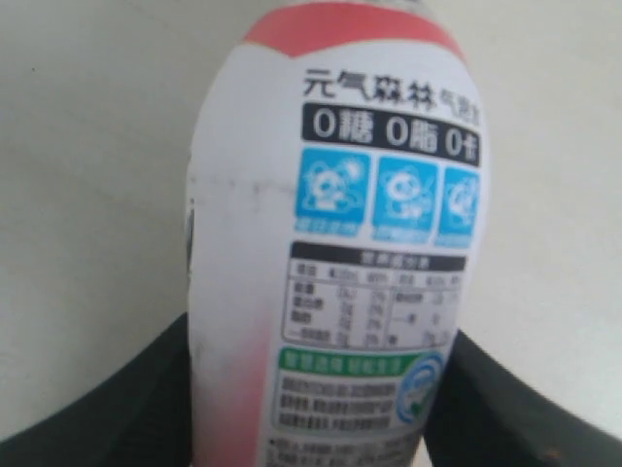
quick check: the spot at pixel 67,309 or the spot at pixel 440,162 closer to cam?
The spot at pixel 440,162

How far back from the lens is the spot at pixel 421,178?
3.0 inches

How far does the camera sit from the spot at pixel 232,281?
3.1 inches

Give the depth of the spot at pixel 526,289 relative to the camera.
6.2 inches

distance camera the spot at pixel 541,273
6.2 inches

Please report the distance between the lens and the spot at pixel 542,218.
6.2 inches

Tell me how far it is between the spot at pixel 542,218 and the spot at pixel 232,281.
4.7 inches

